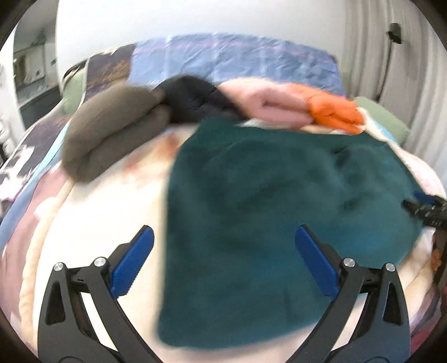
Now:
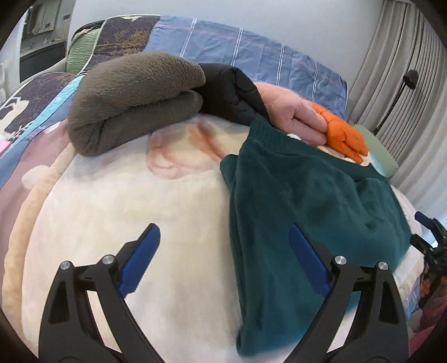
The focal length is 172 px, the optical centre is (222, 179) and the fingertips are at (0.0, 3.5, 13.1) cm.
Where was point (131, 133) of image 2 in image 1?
[111, 158]
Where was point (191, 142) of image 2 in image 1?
[159, 154]
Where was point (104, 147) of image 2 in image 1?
[93, 173]
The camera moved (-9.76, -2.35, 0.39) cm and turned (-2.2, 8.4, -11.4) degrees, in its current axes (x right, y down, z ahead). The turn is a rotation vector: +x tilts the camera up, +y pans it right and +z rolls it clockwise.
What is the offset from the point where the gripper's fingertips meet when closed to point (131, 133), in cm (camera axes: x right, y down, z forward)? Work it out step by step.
In image 1: (111, 158)
Lens distortion: too large to triangulate
Estimated depth ≈ 25.5 cm
Right of the camera ≈ -15.5 cm
Down from the camera ≈ -7.9 cm
From the fingertips = (right, down, depth) - fingertips = (-15.5, -7.9, 25.5) - (0.0, 3.5, 13.1) = (-15.5, -11.4, 12.4) cm
Between the fingers? no
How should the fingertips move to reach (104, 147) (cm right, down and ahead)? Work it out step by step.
In image 1: (93, 173)
Lens distortion: too large to triangulate
Estimated depth ≈ 23.3 cm
Right of the camera ≈ -19.4 cm
Down from the camera ≈ -5.4 cm
From the fingertips = (right, down, depth) - fingertips = (-19.4, -5.4, 23.3) - (0.0, 3.5, 13.1) = (-19.4, -8.9, 10.2) cm
Between the fingers? no
